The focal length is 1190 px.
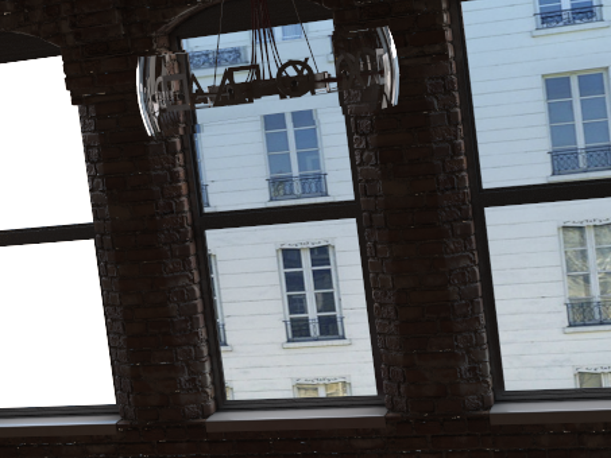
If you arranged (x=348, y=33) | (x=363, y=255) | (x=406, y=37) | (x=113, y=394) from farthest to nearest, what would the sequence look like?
(x=113, y=394)
(x=363, y=255)
(x=406, y=37)
(x=348, y=33)

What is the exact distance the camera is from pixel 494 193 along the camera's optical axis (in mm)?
5828

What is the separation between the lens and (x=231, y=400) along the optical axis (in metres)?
6.40

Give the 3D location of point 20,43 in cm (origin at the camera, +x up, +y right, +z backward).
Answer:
(100, -154, -638)

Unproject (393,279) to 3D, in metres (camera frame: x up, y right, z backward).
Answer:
(-0.24, 0.43, -5.89)

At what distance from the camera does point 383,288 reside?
234 inches

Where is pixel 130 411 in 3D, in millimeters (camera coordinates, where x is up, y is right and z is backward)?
(-967, -933, -6420)

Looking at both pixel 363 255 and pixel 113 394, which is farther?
pixel 113 394

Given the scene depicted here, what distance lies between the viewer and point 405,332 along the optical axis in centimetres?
590

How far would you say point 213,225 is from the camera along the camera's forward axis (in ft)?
20.5

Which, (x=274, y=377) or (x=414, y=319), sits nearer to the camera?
(x=414, y=319)

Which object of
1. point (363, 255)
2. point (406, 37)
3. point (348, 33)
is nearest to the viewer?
point (348, 33)

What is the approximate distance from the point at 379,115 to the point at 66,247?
1946 millimetres

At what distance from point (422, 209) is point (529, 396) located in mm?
1066

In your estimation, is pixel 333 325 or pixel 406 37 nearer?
pixel 406 37

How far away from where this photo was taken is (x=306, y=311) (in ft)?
20.4

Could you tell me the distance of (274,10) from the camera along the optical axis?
5.97 metres

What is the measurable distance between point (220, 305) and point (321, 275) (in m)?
0.58

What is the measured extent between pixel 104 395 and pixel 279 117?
12.1 ft

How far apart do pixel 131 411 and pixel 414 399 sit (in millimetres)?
1534

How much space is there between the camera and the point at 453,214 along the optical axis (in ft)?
18.9

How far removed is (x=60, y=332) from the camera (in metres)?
6.62

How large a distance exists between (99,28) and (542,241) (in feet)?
7.97
